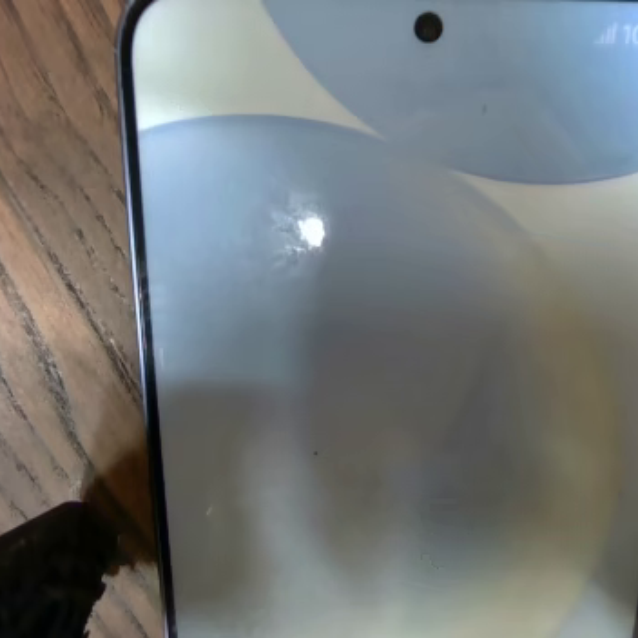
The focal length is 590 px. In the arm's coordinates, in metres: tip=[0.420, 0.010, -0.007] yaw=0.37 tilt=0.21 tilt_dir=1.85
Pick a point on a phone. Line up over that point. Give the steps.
Phone: at (423, 327)
Going straight down, the gripper lands at: (382, 535)
Error right in the image ~ 0.006 m
Error up in the image ~ 0.035 m
Image right, in the arm's axes = (cos(yaw), sin(yaw)) = (cos(0.37), sin(0.37)) = (0.932, 0.362)
Image up, in the arm's axes = (-sin(yaw), cos(yaw)) = (-0.362, 0.932)
Move = error right * image right + error up * image up = 0.006 * (0.932, 0.362) + 0.035 * (-0.362, 0.932) = (-0.007, 0.035) m
Goal = tip + move = (0.420, 0.010) + (-0.007, 0.035) = (0.413, 0.045) m
Length of the move = sqrt((-0.007)**2 + 0.035**2) = 0.036 m
Lined up to begin with (within 0.02 m)? 0.036 >= 0.02, so no
